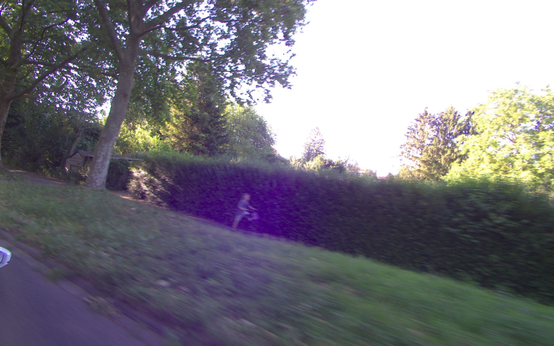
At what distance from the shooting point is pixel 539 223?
24.5 ft

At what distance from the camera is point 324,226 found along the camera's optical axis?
10.4m

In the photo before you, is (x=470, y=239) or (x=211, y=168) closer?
(x=470, y=239)

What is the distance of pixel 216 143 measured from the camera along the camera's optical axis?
39987mm

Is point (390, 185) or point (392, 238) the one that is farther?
point (390, 185)

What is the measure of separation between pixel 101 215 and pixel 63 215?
776mm

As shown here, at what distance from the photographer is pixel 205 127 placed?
38461 millimetres

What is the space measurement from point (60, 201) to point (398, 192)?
1048 centimetres

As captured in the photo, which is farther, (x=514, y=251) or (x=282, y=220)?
(x=282, y=220)

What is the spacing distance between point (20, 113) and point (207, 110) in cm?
2059

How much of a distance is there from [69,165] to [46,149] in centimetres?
410

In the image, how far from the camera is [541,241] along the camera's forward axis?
295 inches

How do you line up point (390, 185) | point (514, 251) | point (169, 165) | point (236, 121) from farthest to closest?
1. point (236, 121)
2. point (169, 165)
3. point (390, 185)
4. point (514, 251)

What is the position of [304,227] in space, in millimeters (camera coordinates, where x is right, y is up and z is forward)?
(990, -1683, 10711)

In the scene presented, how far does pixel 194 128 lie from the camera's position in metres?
38.8

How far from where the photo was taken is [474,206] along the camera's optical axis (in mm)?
8242

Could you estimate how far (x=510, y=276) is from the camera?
7.58 m

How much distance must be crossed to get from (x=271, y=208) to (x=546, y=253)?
326 inches

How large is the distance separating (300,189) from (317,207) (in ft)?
3.24

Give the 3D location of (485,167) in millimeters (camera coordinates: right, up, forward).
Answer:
(24055, 1511, 33085)

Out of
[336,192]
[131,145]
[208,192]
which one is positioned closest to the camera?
[336,192]

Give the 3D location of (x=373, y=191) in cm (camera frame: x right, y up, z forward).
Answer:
(331, -36, 987)

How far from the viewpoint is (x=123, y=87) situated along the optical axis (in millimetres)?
11272
